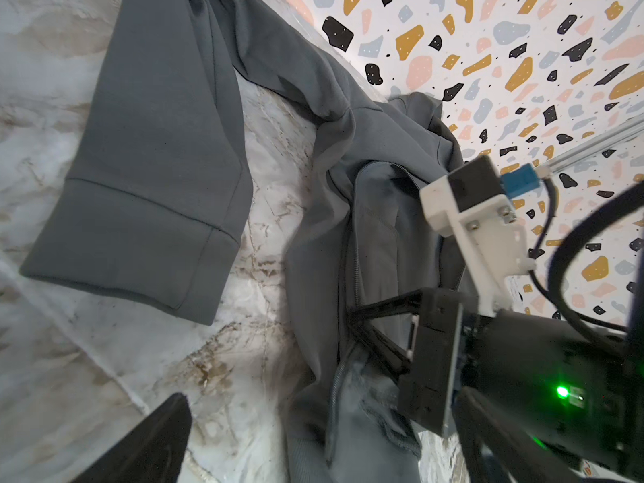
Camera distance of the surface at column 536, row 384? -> 0.119 m.
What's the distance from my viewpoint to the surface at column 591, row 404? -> 0.107 m.
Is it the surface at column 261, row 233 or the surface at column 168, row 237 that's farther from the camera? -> The surface at column 261, row 233.
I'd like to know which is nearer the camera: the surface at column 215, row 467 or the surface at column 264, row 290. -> The surface at column 215, row 467.
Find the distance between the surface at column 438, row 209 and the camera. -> 0.174 m.
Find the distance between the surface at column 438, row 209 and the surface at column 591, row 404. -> 0.110 m.
